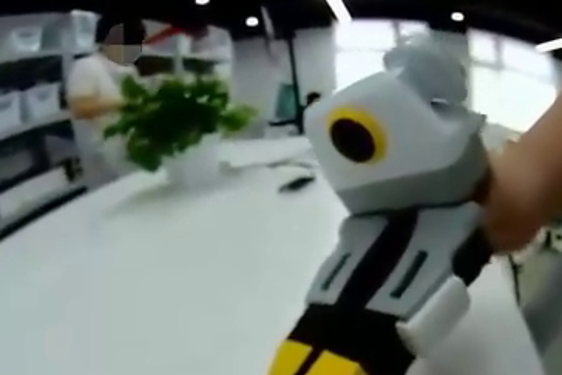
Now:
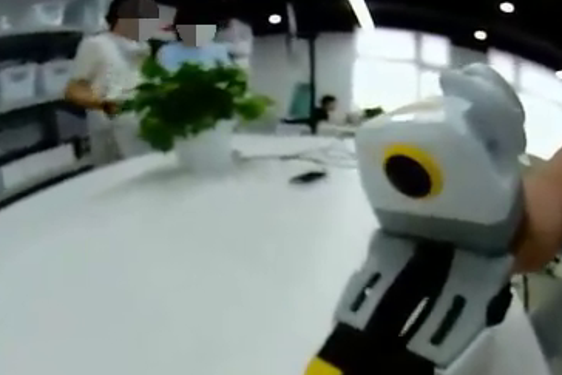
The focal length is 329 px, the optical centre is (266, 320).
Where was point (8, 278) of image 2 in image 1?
[13, 313]
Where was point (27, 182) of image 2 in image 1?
[22, 210]
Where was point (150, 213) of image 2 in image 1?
[144, 236]
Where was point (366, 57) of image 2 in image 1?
[347, 50]
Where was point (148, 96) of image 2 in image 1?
[132, 117]
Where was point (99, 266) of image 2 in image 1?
[99, 295]
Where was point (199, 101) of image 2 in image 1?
[183, 117]
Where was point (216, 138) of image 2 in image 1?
[203, 152]
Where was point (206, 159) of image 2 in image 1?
[195, 174]
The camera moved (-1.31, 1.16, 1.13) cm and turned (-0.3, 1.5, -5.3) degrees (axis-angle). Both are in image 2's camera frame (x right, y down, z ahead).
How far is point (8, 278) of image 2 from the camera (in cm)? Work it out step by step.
Same point in image 1: (13, 313)
Lens distortion: too large to triangulate
Depth ≈ 32.2 cm
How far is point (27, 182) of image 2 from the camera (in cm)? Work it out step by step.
Same point in image 1: (22, 210)
Lens distortion: too large to triangulate
Depth ≈ 165.4 cm
